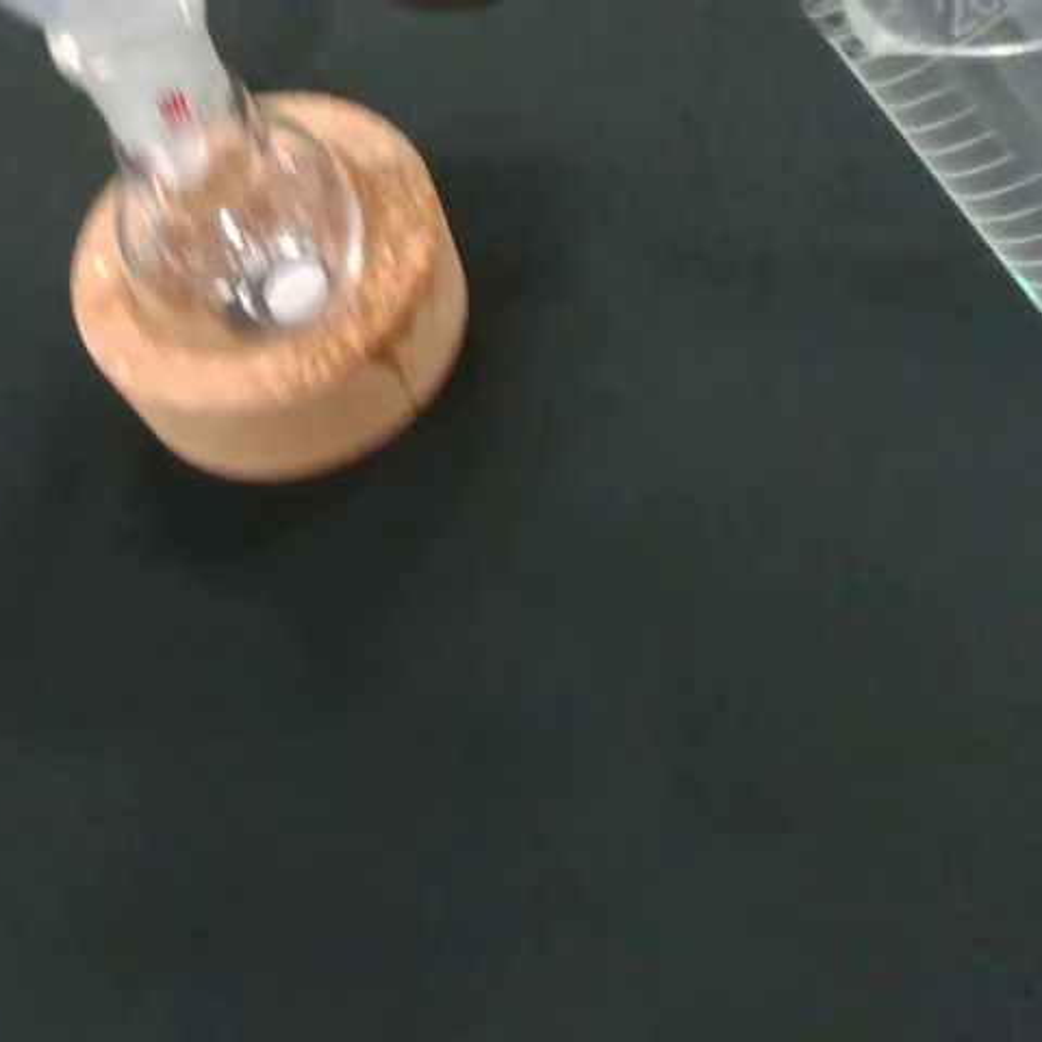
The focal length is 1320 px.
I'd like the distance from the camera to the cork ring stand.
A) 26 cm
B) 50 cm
A

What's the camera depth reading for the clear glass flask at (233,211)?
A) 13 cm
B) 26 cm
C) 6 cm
B

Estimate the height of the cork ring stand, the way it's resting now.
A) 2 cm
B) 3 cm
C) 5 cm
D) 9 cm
B

